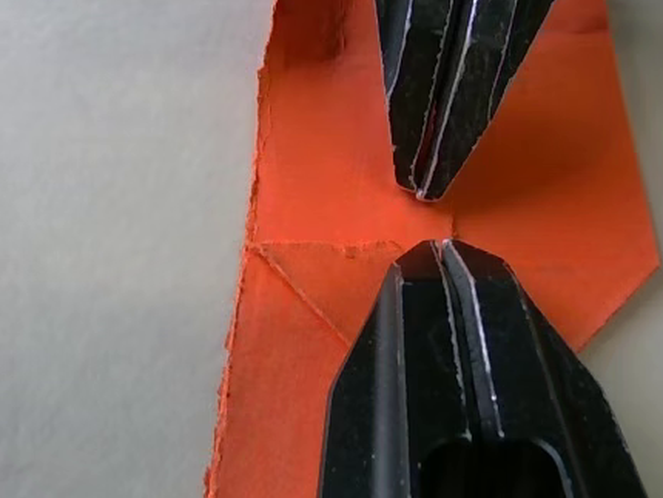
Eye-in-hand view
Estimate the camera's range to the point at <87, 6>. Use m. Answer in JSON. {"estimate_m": 0.138}
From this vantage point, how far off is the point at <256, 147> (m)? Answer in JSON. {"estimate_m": 0.116}
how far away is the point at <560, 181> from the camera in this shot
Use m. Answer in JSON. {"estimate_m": 0.106}
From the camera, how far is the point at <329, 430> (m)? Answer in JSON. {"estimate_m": 0.063}
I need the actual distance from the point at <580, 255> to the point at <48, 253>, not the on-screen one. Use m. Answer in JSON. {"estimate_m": 0.093}
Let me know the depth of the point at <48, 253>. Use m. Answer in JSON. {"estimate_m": 0.112}
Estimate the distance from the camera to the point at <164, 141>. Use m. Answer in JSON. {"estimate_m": 0.120}
